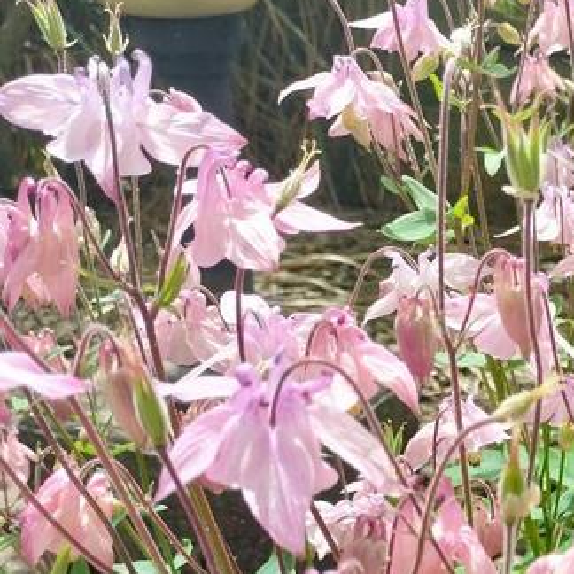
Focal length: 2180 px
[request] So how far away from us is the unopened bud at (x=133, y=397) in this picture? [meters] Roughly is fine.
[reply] 0.57
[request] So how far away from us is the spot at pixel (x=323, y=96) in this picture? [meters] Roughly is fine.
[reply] 0.79
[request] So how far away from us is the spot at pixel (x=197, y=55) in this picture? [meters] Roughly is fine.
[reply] 1.27
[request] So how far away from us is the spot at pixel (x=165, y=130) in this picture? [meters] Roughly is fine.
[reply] 0.63
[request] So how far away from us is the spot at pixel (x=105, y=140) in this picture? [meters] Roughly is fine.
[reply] 0.63
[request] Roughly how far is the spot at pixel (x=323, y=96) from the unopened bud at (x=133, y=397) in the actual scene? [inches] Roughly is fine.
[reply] 10
